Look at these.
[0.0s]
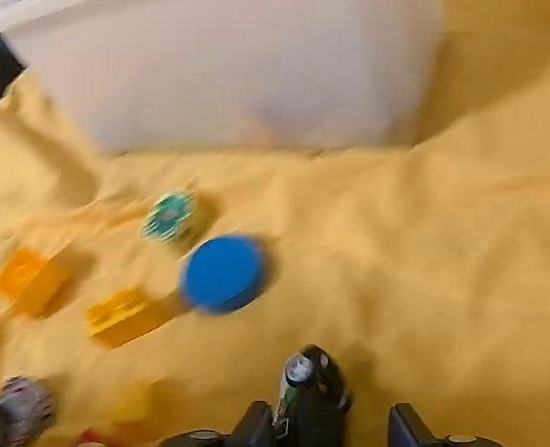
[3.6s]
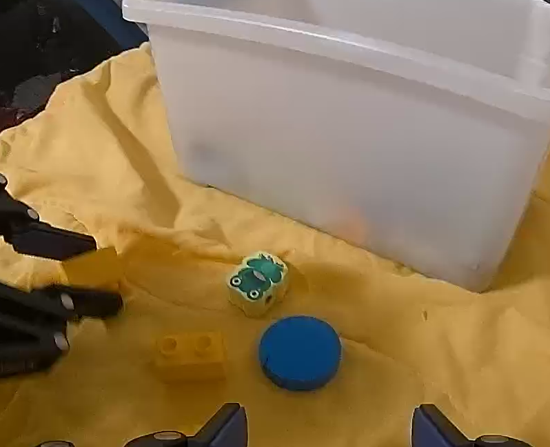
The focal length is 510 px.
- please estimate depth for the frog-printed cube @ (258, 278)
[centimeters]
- About 25.8 cm
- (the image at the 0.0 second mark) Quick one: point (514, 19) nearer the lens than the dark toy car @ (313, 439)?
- No
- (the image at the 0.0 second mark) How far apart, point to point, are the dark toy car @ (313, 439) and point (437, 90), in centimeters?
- About 22.6 cm
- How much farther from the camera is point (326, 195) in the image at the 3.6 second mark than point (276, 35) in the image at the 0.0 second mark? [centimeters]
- 6.9 cm
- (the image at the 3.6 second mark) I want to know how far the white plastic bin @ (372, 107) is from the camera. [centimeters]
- About 23.5 cm
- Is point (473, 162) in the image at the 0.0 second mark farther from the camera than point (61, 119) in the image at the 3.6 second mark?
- No
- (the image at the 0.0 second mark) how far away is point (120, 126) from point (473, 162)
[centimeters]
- About 21.8 cm
